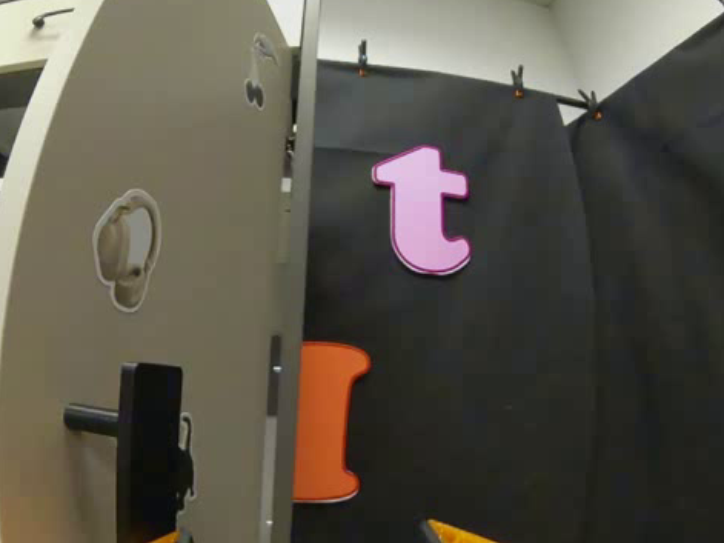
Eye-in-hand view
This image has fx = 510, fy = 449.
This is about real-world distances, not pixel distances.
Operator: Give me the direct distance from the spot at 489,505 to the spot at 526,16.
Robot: Roughly 192.3 centimeters
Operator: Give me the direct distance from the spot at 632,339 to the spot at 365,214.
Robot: Roughly 52.6 centimeters
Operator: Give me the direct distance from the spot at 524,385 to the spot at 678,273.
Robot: Roughly 33.9 centimeters
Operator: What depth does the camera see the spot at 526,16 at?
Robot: Roughly 165.8 centimeters
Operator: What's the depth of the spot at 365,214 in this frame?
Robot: Roughly 84.3 centimeters
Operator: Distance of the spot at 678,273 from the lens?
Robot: Roughly 68.2 centimeters
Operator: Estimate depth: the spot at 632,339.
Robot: Roughly 73.9 centimeters
